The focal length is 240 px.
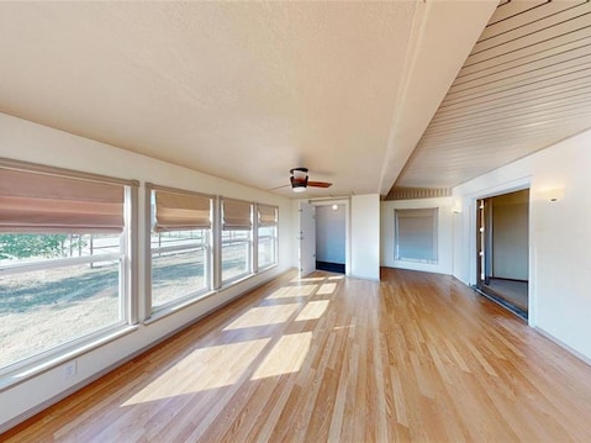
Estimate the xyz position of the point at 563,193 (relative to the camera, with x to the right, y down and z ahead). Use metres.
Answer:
(2.95, -0.32, 3.11)

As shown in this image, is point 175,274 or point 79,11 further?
point 175,274

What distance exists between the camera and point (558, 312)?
10.5ft

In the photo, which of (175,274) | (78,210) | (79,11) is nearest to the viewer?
(79,11)

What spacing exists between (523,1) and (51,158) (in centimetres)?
298

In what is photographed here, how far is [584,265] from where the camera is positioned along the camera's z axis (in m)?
2.85

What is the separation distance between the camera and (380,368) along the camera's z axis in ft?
8.17

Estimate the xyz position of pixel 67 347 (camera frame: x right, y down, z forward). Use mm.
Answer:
(-1969, 1080, 1842)

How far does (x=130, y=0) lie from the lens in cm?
78

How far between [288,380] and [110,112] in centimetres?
261

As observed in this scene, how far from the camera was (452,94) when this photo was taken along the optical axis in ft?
6.37

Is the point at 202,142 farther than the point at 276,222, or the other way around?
the point at 276,222

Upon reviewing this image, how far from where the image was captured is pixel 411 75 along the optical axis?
1396 millimetres

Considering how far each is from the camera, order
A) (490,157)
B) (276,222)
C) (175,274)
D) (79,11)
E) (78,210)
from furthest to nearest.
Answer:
(276,222)
(490,157)
(175,274)
(78,210)
(79,11)

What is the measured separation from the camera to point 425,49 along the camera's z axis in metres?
1.19

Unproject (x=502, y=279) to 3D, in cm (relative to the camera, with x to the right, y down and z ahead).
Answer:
(477, 138, 635)

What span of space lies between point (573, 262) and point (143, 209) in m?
4.69

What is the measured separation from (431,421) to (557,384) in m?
1.43

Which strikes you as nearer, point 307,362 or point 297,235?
point 307,362

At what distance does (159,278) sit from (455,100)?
347 centimetres

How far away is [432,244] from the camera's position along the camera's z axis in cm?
716

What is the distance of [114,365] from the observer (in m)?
2.15

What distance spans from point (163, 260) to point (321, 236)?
6.25m
